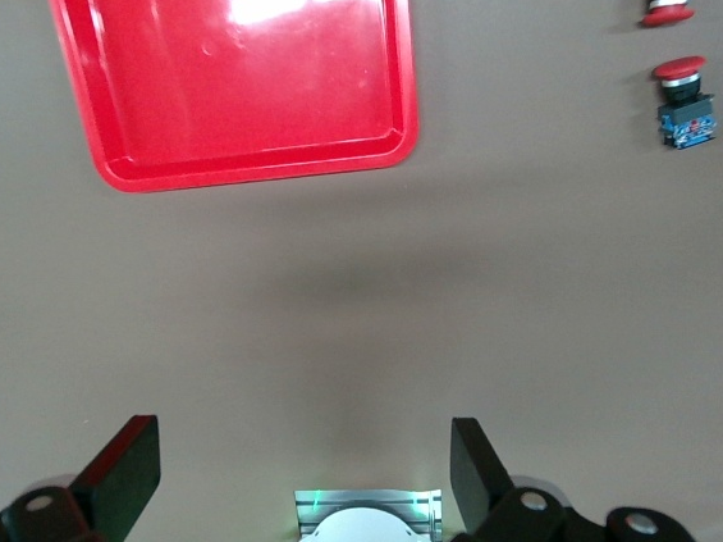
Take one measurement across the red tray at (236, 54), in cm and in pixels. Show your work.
Real size ≈ 32.9 cm
Edge pixels: (66, 61), (409, 36)
Size in the image = √((409 - 66)² + (61 - 36)²) = 344 px
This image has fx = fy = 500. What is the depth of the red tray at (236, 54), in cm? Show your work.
Depth = focal length · real size / size in the image = 500 · 32.9 / 344 = 47.8 cm
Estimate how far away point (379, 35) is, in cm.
47.5
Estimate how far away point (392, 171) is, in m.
0.516
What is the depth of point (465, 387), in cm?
59.1
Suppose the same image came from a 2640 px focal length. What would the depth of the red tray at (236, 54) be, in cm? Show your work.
Depth = focal length · real size / size in the image = 2640 · 32.9 / 344 = 252.5 cm
